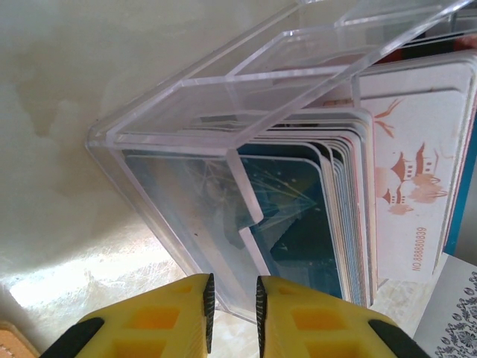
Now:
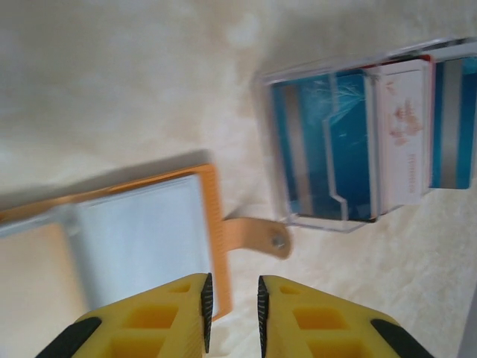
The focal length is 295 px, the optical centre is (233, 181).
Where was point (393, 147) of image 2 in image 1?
[387, 218]
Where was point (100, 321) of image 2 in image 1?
on the gripper
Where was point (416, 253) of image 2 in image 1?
hidden
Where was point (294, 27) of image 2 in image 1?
out of view
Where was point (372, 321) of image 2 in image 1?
on the gripper
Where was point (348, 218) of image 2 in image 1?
hidden
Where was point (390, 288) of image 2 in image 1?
hidden
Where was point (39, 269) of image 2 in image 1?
out of view
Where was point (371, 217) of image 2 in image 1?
hidden
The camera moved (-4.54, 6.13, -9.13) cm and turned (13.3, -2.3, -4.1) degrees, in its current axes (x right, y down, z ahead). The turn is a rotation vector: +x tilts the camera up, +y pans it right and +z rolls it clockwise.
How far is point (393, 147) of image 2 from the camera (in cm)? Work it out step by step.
In image 1: (387, 218)
Lens distortion: small
Corrected for the turn = (387, 218) rotated by (-13.3, 2.3, 4.1) degrees = (407, 305)
Disparity in y = 305 − 147 = 158 px
Pixels from centre = 305 − 181 = 124 px
Depth = (focal length × move down − pixels from centre × move ahead) / disparity = (295 × 6.13 − 124 × (-9.13)) / 158 = (1808.35 − (-1132.12)) / 158 = 2940.47 / 158 = 18.6 cm
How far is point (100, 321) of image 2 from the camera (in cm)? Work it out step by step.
In image 1: it moves with the camera, so can't triangulate
Estimated depth ≈ 6.2 cm
